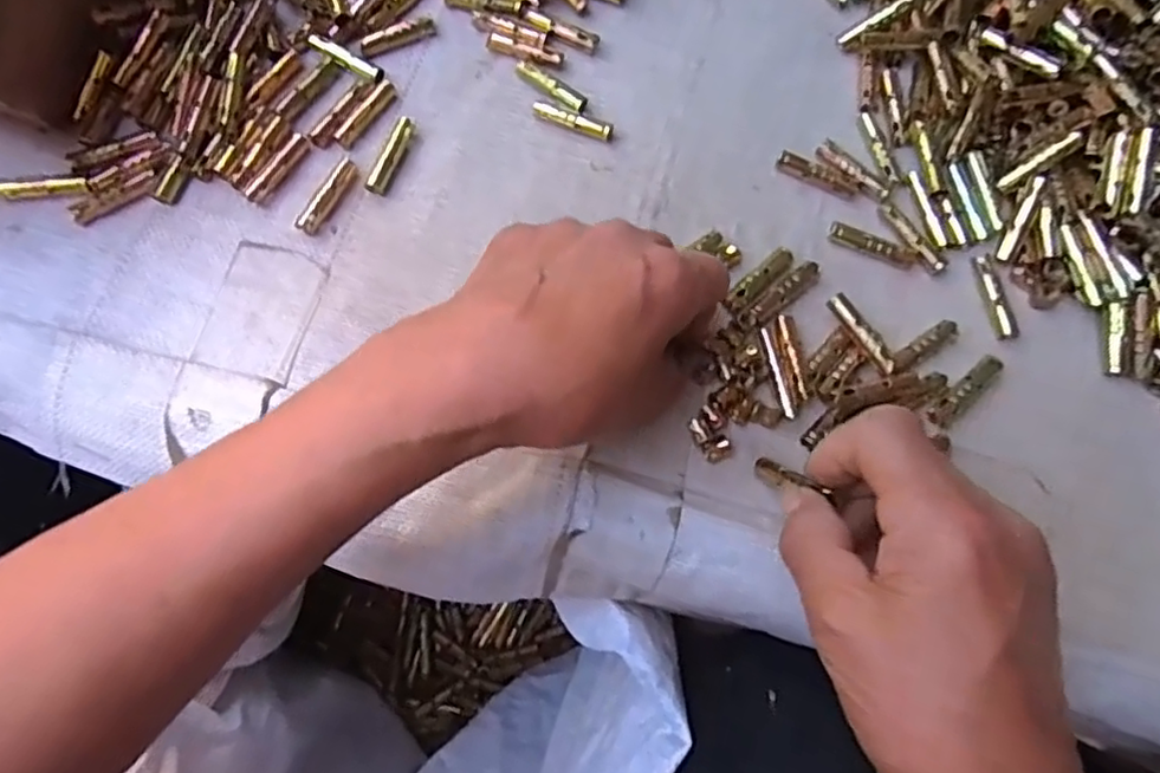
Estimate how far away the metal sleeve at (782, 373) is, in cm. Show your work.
Edge pixels: (772, 318), (798, 414)
Real size ≈ 4.3 cm
Apparent size = √((798 − 772)² + (414 − 318)²) = 99 px
Focal length ≈ 740 px
Depth = focal length × real size / apparent size = 740 × 4.3 / 99 = 32.1 cm
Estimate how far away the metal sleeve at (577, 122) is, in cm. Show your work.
Edge pixels: (532, 108), (613, 135)
Real size ≈ 4.2 cm
Apparent size = √((613 − 532)² + (135 − 108)²) = 85 px
Depth = focal length × real size / apparent size = 740 × 4.2 / 85 = 36.6 cm
